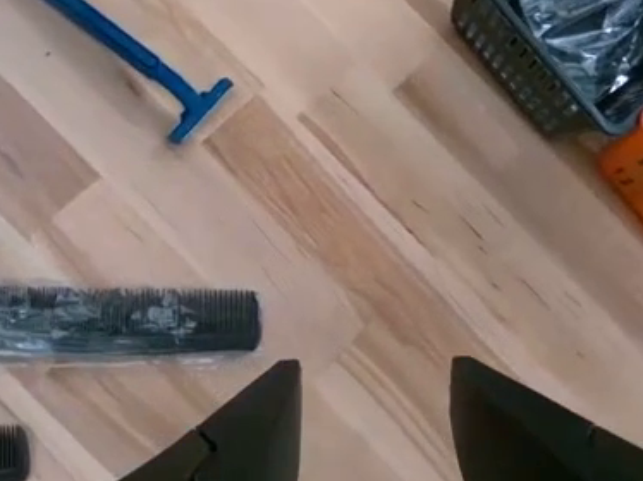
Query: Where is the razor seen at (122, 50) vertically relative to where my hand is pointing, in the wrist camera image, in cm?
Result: Up: 7 cm
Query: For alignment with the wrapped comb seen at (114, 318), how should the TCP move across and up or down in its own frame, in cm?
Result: Left: 11 cm, down: 5 cm
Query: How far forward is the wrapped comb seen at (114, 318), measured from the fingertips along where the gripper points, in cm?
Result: 13 cm
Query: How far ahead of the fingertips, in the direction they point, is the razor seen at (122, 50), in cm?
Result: 18 cm
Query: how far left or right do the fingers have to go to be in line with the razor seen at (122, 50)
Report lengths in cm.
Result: Left: 11 cm
